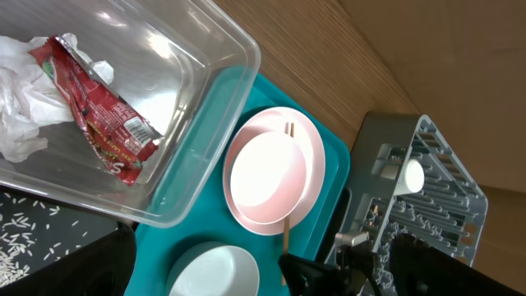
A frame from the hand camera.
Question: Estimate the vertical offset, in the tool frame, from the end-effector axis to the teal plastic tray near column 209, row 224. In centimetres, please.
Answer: down 17.4

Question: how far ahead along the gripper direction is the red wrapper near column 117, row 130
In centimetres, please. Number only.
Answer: 17.1

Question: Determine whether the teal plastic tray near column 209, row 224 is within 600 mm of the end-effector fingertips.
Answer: Yep

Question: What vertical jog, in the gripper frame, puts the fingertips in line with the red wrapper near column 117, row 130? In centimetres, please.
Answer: down 2.6

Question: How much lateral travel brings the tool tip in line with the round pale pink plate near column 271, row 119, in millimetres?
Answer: right 10

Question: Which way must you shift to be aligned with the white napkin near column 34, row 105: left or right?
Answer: left

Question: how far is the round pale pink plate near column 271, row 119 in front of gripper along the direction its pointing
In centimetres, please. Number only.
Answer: 29.1

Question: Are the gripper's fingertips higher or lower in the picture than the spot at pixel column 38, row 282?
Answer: Higher

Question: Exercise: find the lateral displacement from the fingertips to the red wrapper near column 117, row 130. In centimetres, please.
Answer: left 14.3

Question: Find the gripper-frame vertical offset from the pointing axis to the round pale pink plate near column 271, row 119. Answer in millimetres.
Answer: down 58

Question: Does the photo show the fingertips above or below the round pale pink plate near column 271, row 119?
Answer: Below

